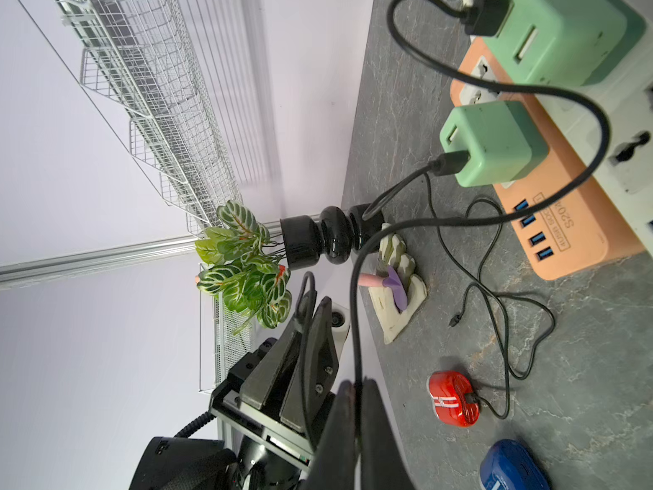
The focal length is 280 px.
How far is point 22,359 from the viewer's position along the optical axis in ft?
2.488

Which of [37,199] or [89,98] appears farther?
[37,199]

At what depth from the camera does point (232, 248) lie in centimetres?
43.3

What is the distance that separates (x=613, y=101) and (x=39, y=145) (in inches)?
30.89

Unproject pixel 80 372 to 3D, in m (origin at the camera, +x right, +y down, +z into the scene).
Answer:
(-0.580, 0.284, 0.745)

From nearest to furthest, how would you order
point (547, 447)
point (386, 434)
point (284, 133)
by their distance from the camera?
point (386, 434) < point (547, 447) < point (284, 133)

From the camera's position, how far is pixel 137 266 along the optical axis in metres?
0.864

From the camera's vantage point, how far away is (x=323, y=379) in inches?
7.24

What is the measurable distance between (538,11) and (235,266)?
404 millimetres

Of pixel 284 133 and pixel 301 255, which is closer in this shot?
pixel 301 255

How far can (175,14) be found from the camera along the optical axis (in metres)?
0.421

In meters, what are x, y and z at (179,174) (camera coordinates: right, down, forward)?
(-0.301, -0.138, 0.619)

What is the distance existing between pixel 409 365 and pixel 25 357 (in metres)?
0.906

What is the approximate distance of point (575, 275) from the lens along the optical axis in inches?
6.77

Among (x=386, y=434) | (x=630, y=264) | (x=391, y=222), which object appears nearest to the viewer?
(x=386, y=434)

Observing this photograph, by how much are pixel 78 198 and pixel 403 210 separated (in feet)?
2.323

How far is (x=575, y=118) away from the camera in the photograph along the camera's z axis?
12.9 cm

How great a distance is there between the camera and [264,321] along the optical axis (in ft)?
1.542

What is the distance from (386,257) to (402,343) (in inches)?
6.04

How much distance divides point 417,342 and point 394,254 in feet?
0.450

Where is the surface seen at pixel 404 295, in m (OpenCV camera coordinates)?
(0.118, 0.069, 0.408)

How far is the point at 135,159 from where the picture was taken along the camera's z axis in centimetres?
60.8

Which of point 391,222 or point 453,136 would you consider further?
point 391,222
